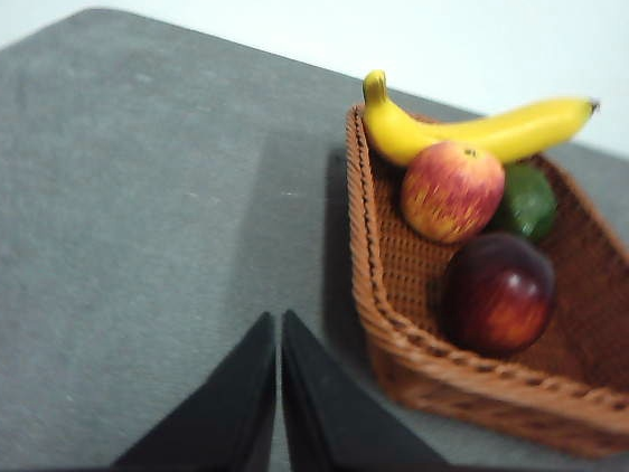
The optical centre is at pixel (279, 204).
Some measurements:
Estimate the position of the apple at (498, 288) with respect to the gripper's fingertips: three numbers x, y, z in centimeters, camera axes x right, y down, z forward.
[11.5, 1.5, 14.7]
